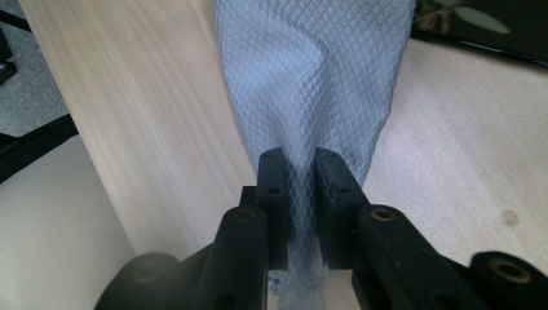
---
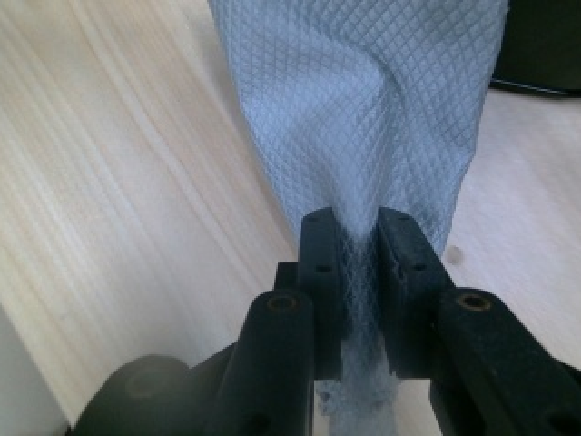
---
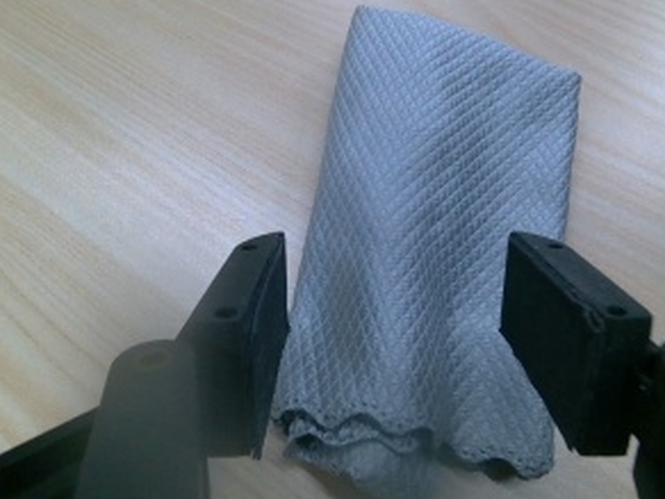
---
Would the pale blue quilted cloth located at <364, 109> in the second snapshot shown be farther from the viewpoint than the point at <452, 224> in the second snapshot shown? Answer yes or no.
no
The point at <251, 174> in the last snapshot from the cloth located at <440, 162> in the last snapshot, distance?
The direct distance between the point at <251, 174> in the last snapshot and the cloth located at <440, 162> in the last snapshot works out to 6 cm.
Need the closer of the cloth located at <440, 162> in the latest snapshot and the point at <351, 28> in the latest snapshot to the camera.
Of the cloth located at <440, 162> in the latest snapshot and the point at <351, 28> in the latest snapshot, nearest the camera position is the cloth located at <440, 162> in the latest snapshot.
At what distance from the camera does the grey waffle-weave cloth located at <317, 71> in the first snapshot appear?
In camera coordinates, the grey waffle-weave cloth located at <317, 71> in the first snapshot has a depth of 9 cm.
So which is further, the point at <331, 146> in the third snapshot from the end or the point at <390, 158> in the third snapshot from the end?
When the point at <331, 146> in the third snapshot from the end and the point at <390, 158> in the third snapshot from the end are compared by camera distance, the farther is the point at <390, 158> in the third snapshot from the end.
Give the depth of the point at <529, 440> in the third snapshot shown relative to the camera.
The z-distance from the camera to the point at <529, 440> in the third snapshot shown is 11 cm.
